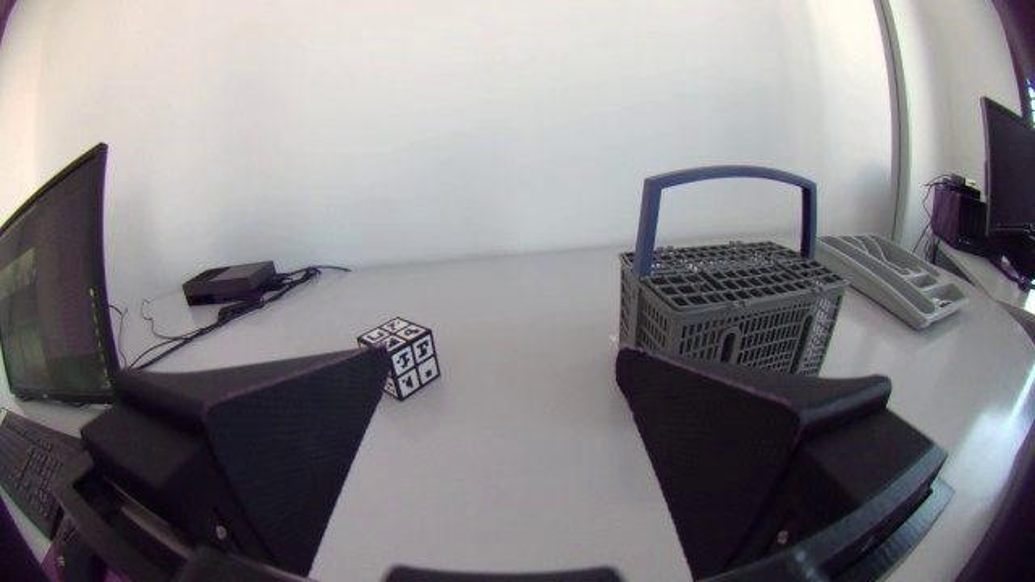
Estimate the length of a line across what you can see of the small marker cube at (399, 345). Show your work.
True size ≈ 8.0 cm
Edge pixels: (387, 323), (423, 386)
Size in pixels = √((423 - 387)² + (386 - 323)²) = 73 px
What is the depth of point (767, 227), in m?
0.809
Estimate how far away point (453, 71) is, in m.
0.685
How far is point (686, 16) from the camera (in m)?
0.639
